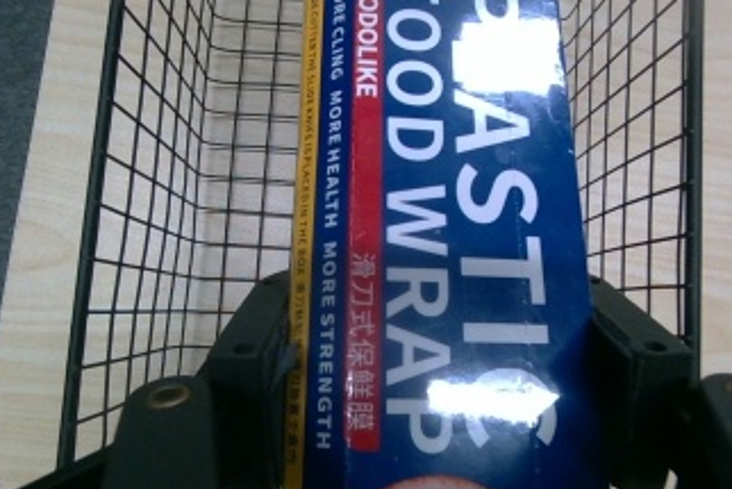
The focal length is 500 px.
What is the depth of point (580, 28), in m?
0.21
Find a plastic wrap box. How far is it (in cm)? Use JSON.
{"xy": [455, 262], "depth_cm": 8.2}
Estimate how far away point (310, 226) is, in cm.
8.4
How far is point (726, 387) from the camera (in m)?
0.07
